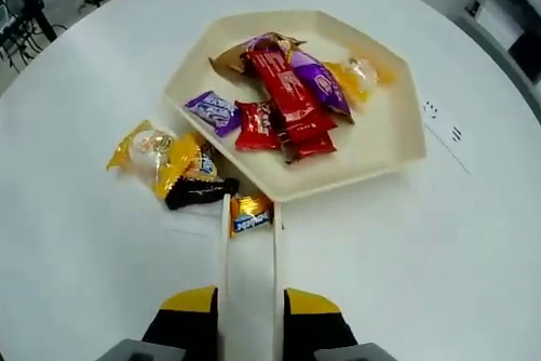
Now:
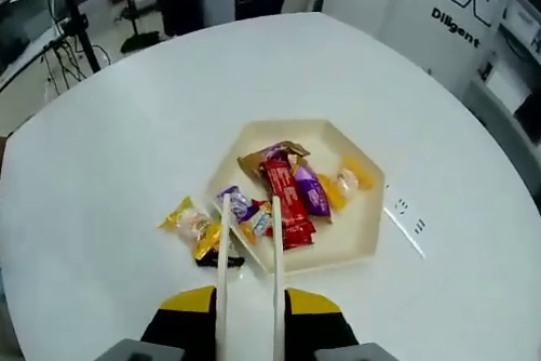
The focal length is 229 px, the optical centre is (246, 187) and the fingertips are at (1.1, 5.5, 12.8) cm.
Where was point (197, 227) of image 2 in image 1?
[154, 149]
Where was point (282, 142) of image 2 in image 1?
[266, 33]
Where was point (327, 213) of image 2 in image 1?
[345, 107]
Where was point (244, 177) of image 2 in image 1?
[221, 80]
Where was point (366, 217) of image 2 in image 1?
[397, 116]
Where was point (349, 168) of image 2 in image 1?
[361, 56]
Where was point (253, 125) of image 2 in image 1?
[222, 22]
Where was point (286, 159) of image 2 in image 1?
[276, 46]
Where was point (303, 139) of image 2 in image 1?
[294, 34]
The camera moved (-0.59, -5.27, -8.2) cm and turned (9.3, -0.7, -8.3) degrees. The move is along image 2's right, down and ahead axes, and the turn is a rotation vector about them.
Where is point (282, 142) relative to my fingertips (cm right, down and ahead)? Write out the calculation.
Match in image 1: (266, 33)
Lens distortion: too large to triangulate
Depth: about 28.5 cm
Right of the camera: about 4.6 cm
Down from the camera: about -5.8 cm
Offset = (right, down, depth) - fingertips = (4.6, -5.8, 28.5) - (1.1, 5.5, 12.8) = (3.5, -11.3, 15.7) cm
If I closed now, would that point be between the fingertips? no
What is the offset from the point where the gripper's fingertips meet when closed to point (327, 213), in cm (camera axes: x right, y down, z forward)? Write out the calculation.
Match in image 1: (345, 107)
Lens distortion: too large to triangulate
Depth: about 24.1 cm
Right of the camera: about 9.0 cm
Down from the camera: about 2.9 cm
Offset = (right, down, depth) - fingertips = (9.0, 2.9, 24.1) - (1.1, 5.5, 12.8) = (7.9, -2.6, 11.3) cm
If I closed now, would that point be between the fingertips? no
